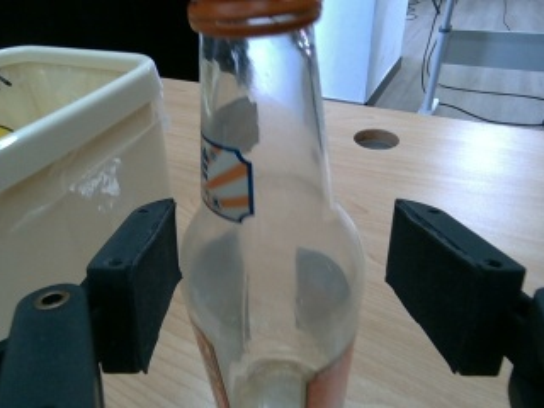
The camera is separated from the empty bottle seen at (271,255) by 98 millimeters.
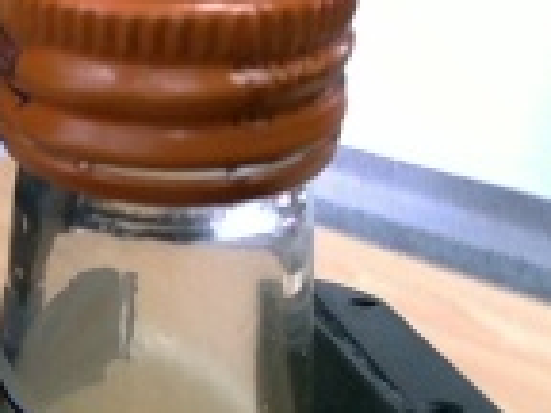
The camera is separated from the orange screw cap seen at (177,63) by 71 millimeters.
